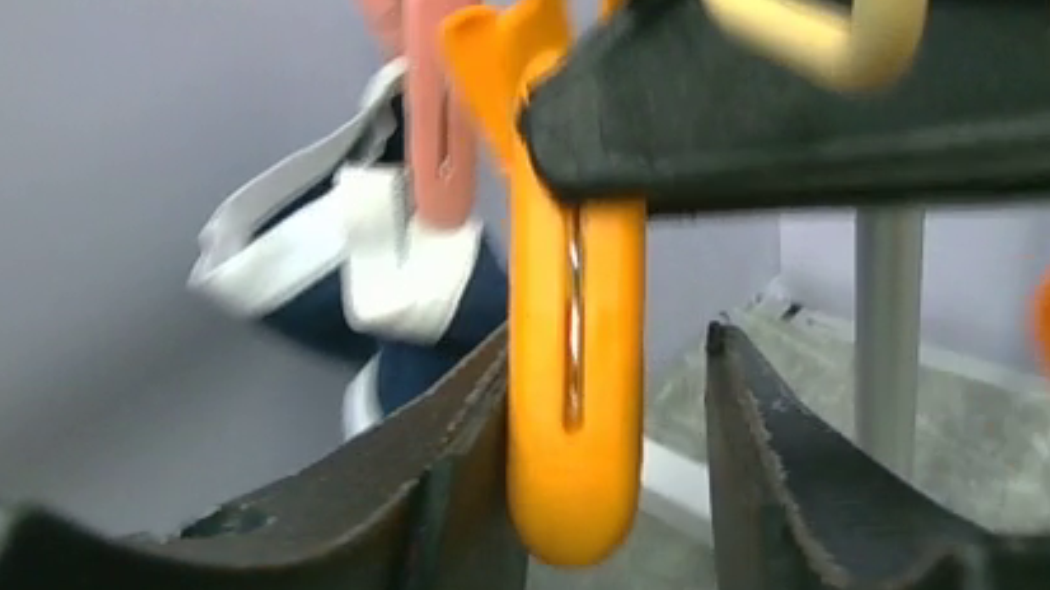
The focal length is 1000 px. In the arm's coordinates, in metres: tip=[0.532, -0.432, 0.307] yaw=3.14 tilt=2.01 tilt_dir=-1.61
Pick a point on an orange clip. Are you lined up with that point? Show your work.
Orange clip: at (575, 258)
Where the gripper would land if it went straight down: (625, 343)
Offset right in the picture ≈ -0.002 m
Offset up in the picture ≈ -0.026 m, ignoring height (the point only appears above the landing spot because of the viewpoint)
Picture right, in the arm's axes = (cos(yaw), sin(yaw)) = (cos(3.14), sin(3.14)) = (-1.000, 0.002)
Picture up, in the arm's axes = (-sin(yaw), cos(yaw)) = (-0.002, -1.000)
Move = offset right * picture right + offset up * picture up = -0.002 * (-1.000, 0.002) + (-0.026) * (-0.002, -1.000) = (0.002, 0.026) m
Goal = tip + move = (0.532, -0.432) + (0.002, 0.026) = (0.534, -0.406) m
Distance to move = sqrt(0.002^2 + 0.026^2) = 0.026 m
Lined up (within 0.02 m)? 0.026 >= 0.02, so no
